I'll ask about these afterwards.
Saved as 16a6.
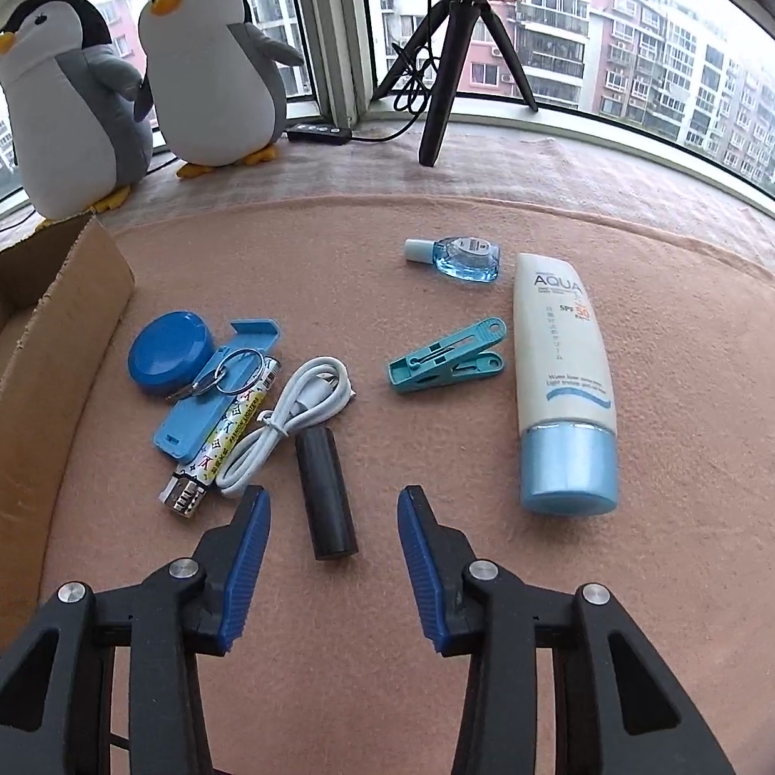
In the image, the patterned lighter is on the left.
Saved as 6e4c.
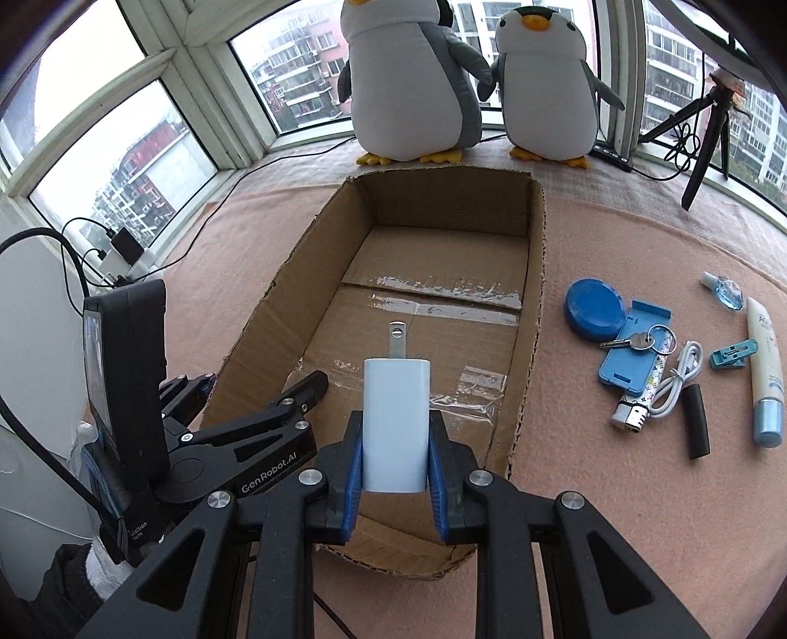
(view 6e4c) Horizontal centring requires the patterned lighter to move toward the left.
